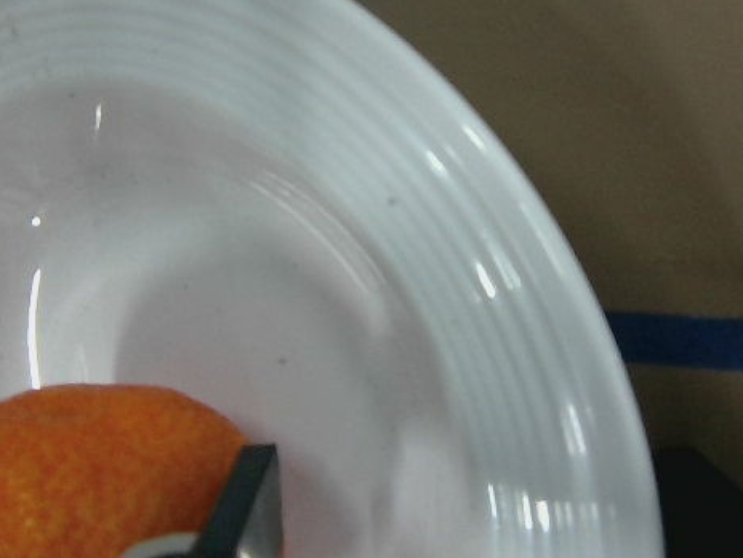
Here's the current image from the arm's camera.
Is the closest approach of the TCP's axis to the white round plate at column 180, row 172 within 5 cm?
No

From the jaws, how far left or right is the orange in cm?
Left 7.1 cm

